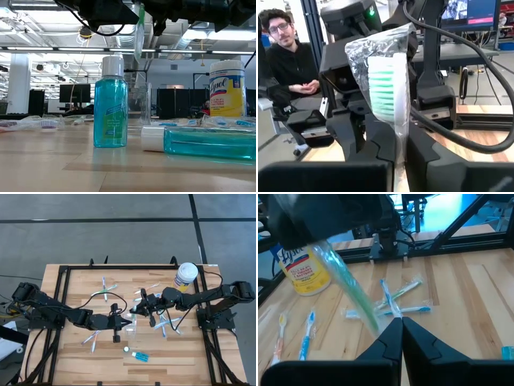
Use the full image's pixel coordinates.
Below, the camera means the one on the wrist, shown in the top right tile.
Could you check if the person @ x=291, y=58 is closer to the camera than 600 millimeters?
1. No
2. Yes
1
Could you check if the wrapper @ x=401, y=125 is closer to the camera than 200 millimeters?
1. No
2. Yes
2
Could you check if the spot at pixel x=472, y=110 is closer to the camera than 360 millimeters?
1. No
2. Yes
1
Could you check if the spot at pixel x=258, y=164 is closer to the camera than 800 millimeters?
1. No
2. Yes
1
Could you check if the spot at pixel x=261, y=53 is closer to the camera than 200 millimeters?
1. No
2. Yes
1
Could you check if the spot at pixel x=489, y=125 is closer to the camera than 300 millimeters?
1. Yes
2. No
2
